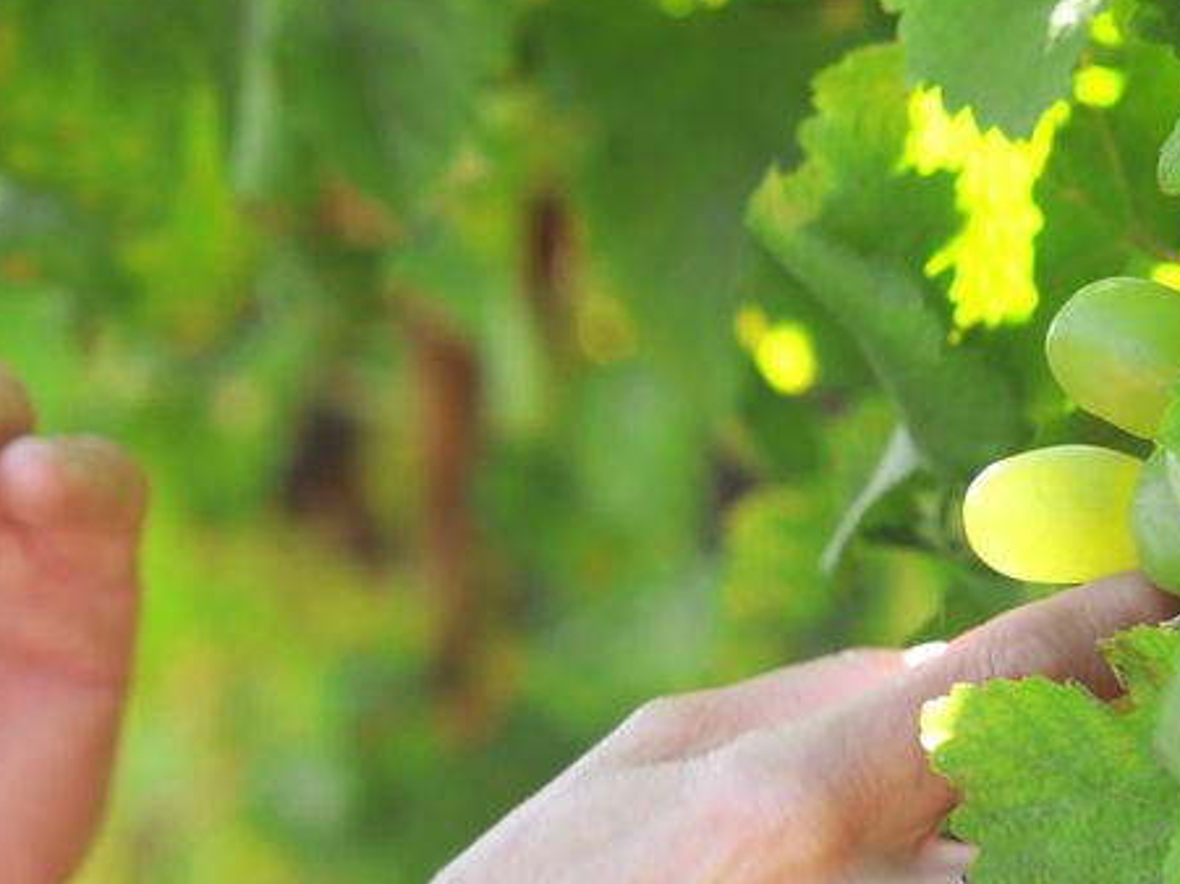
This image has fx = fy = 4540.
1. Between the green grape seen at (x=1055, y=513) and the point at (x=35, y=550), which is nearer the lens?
The green grape seen at (x=1055, y=513).
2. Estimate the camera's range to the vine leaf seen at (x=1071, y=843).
Approx. 21.6 inches.
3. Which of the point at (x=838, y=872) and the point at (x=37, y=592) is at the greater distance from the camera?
The point at (x=37, y=592).
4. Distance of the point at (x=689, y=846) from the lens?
Approx. 21.6 inches.
